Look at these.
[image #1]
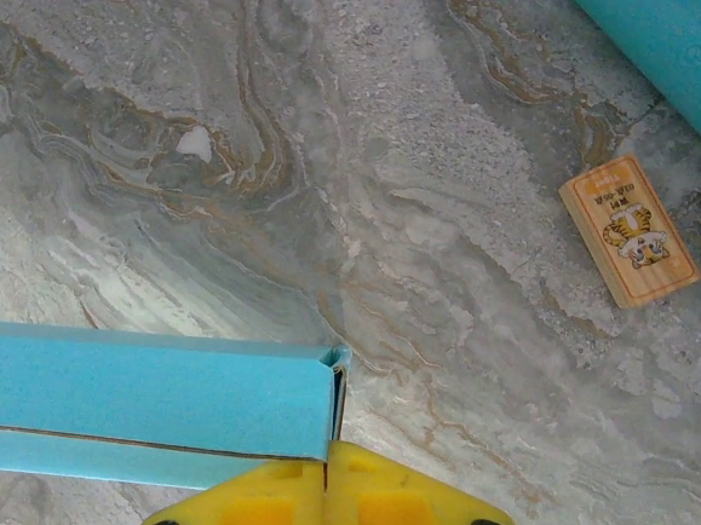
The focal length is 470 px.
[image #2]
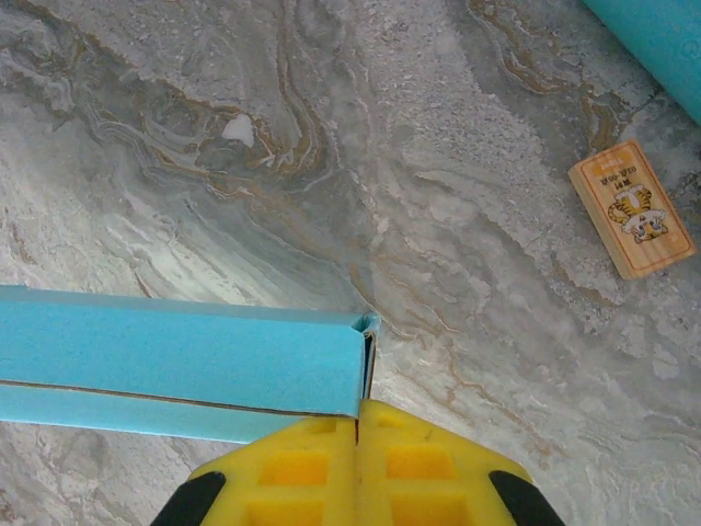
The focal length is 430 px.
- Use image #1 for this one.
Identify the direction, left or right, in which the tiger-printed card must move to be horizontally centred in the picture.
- Left.
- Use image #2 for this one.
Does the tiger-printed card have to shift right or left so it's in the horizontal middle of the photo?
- Left.
